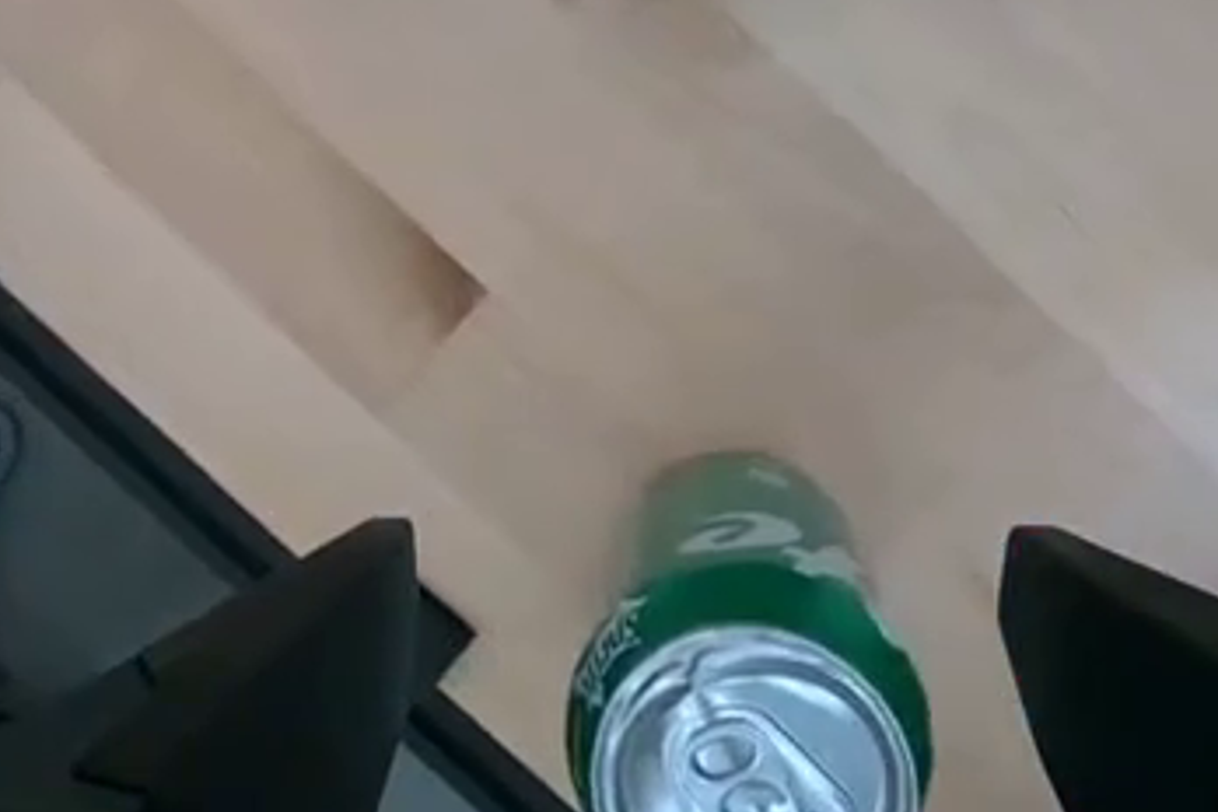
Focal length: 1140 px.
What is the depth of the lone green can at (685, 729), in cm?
19.1
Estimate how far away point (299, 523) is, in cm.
31.1
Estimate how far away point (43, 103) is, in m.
0.302
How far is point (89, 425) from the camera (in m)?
0.313
